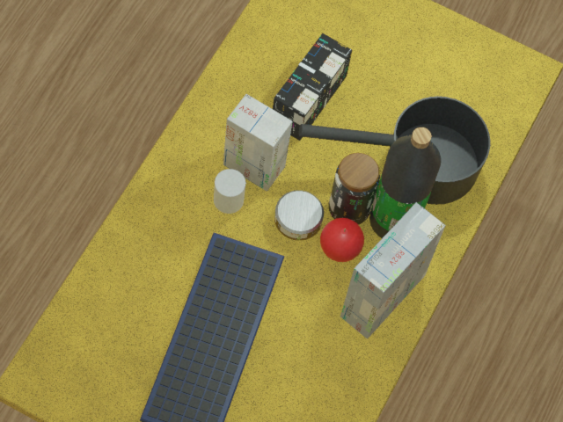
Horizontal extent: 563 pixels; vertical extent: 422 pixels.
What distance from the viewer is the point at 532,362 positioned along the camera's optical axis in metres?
3.401

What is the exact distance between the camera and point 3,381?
2447 millimetres

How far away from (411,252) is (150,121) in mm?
1365

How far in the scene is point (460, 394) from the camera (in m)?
3.356

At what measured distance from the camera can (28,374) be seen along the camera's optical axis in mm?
2455

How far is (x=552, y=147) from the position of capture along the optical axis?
365.0cm

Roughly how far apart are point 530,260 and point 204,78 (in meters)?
1.132

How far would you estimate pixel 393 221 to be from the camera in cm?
253.8

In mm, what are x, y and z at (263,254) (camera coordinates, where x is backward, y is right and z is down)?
(-2561, -31, 75)

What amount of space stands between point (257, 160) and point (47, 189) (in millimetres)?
1075

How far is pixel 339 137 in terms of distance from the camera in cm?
256.7

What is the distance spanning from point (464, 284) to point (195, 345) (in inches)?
45.10

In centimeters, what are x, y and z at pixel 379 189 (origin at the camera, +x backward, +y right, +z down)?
(-250.5, 16.5, -3.6)

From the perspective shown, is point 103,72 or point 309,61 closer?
point 309,61

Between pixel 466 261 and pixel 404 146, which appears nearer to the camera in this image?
pixel 404 146

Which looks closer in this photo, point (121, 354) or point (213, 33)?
point (121, 354)

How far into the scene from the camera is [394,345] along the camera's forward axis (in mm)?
2524
